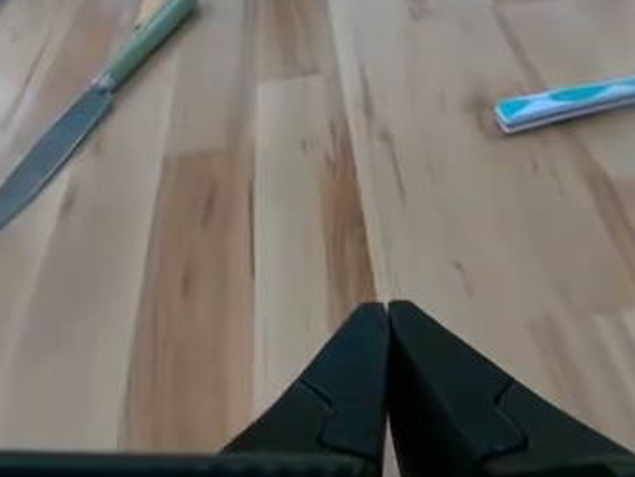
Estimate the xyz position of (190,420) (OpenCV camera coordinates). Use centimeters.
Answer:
(-3.9, 5.6, 19.2)

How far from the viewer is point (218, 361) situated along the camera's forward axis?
0.206 metres

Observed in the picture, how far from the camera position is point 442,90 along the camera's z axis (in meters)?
0.287

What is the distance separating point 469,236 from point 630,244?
55mm

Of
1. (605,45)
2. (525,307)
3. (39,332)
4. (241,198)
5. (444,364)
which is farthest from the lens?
(605,45)

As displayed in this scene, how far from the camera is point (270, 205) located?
25.1 cm

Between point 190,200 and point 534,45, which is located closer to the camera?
point 190,200

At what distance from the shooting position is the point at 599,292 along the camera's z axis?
0.201m

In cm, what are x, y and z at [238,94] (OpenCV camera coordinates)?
(-3.9, -7.2, 30.9)

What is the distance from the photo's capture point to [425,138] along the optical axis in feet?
0.871

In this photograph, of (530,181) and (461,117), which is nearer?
(530,181)

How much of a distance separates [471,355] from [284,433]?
3.1 cm

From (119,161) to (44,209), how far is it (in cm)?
3.8

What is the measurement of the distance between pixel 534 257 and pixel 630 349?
0.044m

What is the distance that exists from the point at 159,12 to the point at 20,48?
0.089 m

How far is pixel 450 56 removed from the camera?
1.001 feet

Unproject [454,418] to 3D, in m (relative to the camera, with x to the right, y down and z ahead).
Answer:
(0.015, 0.019, 0.066)

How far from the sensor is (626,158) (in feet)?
0.789

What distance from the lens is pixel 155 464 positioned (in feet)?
0.115

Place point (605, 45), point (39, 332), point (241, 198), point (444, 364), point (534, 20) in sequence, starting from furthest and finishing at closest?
1. point (534, 20)
2. point (605, 45)
3. point (241, 198)
4. point (39, 332)
5. point (444, 364)

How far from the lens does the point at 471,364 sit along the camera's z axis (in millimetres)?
79

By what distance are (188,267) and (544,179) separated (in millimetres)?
141
